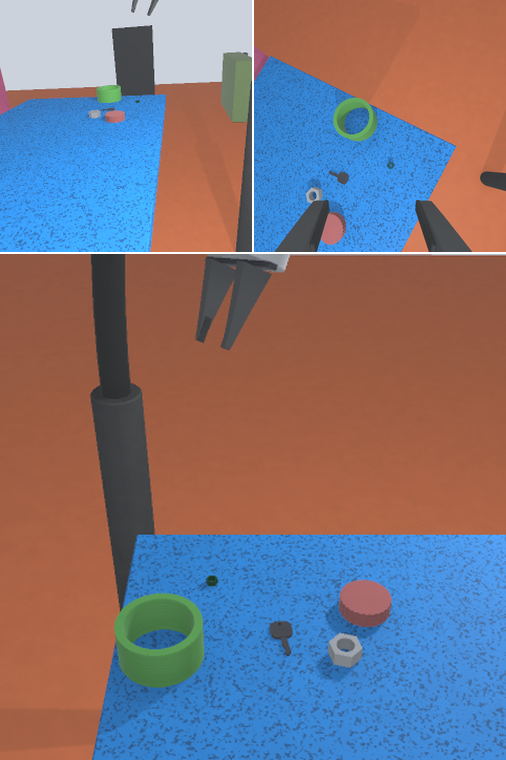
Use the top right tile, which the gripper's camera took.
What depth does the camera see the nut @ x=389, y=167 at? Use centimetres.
38.8

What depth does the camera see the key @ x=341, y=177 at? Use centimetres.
40.5

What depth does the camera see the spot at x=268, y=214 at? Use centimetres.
41.8

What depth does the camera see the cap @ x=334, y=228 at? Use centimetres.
36.7

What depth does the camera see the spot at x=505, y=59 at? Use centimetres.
129.9

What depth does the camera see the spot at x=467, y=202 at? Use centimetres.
114.7

